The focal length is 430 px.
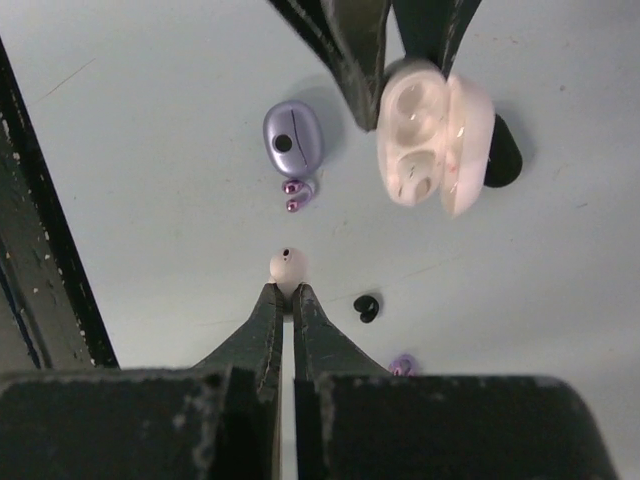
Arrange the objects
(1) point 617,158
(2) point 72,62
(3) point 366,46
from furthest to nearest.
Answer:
(1) point 617,158, (2) point 72,62, (3) point 366,46

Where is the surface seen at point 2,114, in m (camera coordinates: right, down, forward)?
(-0.283, -0.112, 0.362)

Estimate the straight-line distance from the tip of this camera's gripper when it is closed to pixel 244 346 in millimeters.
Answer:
62

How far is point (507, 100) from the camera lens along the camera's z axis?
373 millimetres

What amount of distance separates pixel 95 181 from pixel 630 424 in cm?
58.6

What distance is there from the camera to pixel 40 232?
0.387 meters

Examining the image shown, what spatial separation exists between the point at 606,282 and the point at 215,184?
14.81 inches

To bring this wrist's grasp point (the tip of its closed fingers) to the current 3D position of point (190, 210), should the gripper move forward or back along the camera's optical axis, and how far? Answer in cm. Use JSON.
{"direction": "forward", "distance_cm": 24.0}

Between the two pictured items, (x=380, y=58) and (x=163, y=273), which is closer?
(x=380, y=58)

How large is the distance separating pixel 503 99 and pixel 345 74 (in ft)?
0.838

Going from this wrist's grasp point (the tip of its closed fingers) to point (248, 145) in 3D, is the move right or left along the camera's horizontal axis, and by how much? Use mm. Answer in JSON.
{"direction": "left", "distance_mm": 53}

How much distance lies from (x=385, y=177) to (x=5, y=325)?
1.379 ft

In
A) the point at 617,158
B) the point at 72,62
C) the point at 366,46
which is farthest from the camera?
the point at 617,158

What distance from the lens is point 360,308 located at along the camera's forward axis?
41.0 centimetres

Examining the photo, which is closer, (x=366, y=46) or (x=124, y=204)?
(x=366, y=46)

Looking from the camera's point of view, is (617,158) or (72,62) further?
(617,158)

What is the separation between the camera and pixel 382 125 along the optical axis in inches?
6.80

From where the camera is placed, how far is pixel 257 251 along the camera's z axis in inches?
15.79

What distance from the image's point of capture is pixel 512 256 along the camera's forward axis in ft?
1.344

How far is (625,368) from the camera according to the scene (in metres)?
0.444

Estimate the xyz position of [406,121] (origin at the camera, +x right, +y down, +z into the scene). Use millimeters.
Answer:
(33, -46, 168)

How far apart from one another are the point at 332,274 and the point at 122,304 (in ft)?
0.685

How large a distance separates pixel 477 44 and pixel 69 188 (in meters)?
0.378

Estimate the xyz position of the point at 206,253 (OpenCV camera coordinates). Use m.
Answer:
(-0.108, 0.013, 0.400)

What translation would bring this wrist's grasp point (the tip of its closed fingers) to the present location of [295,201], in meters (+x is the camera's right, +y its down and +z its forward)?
(-0.012, -0.052, 0.234)

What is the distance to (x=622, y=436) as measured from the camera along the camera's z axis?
1.528 ft

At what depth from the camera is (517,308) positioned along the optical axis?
0.424 meters
